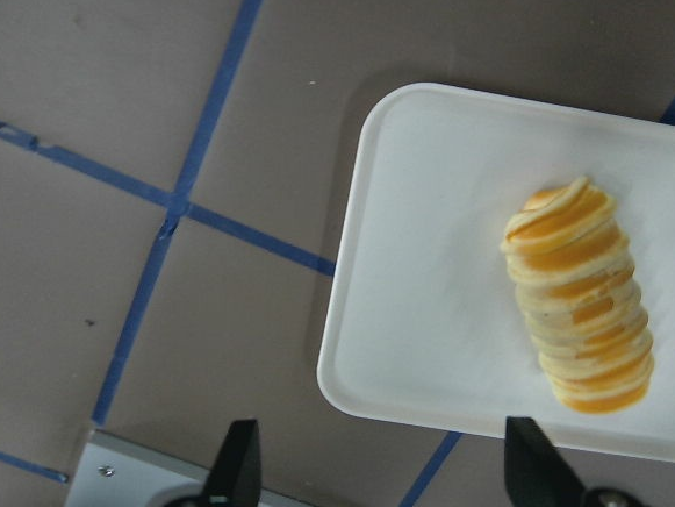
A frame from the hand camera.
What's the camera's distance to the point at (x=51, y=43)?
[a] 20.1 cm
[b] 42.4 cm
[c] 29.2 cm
c
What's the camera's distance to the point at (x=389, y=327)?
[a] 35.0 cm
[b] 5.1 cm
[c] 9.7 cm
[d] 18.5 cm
a
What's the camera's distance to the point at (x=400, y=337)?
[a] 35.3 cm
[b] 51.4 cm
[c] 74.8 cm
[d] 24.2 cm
a
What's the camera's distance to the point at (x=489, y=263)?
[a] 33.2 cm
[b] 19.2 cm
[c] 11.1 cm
a
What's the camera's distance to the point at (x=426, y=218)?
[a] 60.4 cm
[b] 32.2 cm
b
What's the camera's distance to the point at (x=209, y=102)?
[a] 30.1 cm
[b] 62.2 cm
a
